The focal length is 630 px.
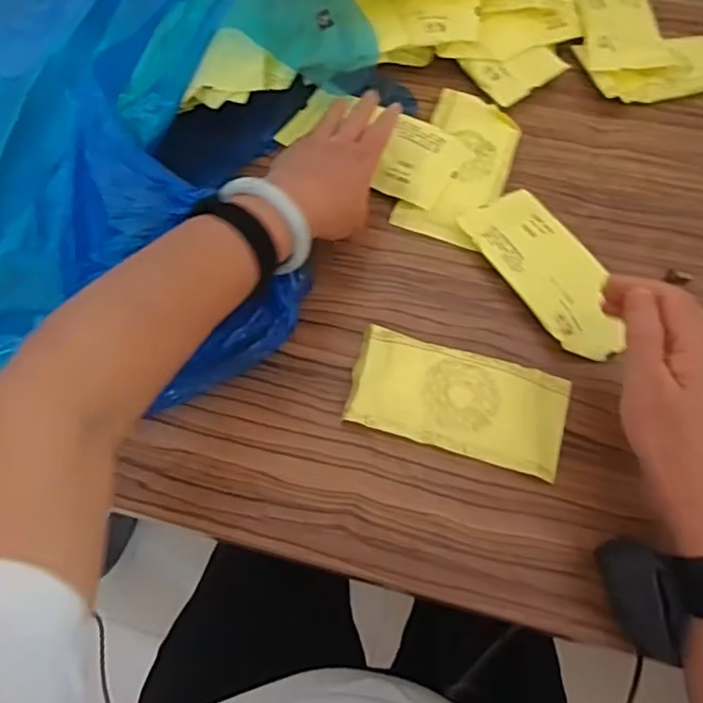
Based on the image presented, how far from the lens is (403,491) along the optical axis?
1.528ft

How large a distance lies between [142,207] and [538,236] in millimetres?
330

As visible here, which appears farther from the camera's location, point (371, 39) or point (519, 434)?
point (371, 39)

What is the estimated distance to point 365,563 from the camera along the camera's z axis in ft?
1.46

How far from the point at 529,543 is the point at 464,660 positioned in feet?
1.07

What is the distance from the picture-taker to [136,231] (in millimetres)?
467

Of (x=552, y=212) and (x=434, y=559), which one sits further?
(x=552, y=212)

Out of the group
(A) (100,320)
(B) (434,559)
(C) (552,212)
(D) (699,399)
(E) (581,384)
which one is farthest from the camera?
(C) (552,212)

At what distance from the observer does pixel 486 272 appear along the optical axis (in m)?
0.55

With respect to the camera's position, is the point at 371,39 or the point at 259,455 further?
the point at 371,39

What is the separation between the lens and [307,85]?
635 mm

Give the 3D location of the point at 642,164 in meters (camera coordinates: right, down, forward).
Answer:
(0.274, -0.176, 0.598)

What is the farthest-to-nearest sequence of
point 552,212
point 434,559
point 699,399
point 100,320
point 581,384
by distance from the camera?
point 552,212 > point 581,384 > point 434,559 > point 699,399 > point 100,320

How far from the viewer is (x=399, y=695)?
0.49m

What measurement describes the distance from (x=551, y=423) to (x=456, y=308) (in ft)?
0.41

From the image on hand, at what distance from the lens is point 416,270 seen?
55.3cm

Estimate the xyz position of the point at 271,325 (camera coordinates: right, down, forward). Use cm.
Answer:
(-6.1, -2.0, 48.6)

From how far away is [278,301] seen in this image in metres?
0.49

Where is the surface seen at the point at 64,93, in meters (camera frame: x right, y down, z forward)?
(-0.225, -0.203, 0.499)

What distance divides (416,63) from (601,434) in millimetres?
416

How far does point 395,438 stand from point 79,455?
239 millimetres

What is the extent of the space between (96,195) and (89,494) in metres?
0.24

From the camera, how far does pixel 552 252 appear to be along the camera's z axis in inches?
21.52
